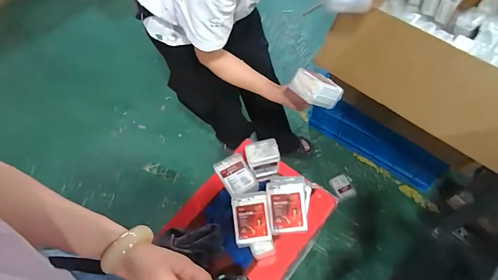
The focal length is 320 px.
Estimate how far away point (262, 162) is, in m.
0.765
